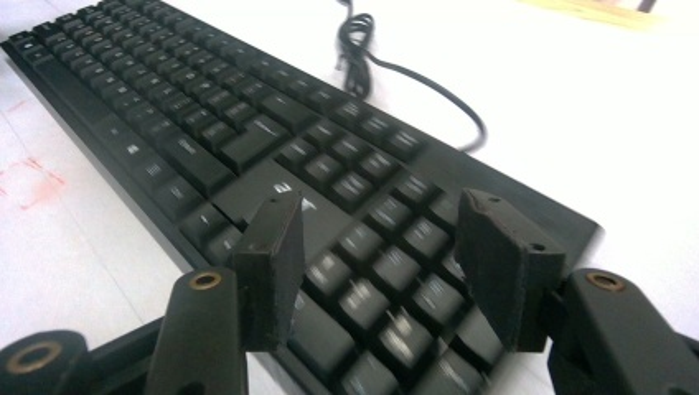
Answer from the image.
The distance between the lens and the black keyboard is 8.0 inches.
